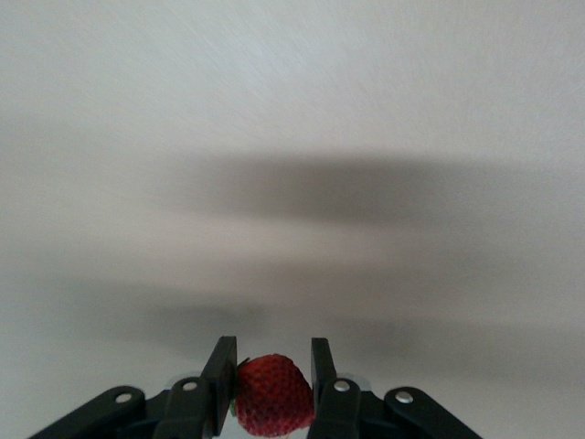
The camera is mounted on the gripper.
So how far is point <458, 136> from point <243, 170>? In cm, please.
~10.3 cm
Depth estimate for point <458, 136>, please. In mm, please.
~164 mm
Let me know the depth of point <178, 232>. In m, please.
~0.183 m
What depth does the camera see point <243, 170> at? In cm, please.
~17.3 cm
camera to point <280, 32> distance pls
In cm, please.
~15.4 cm
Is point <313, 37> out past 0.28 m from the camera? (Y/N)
N
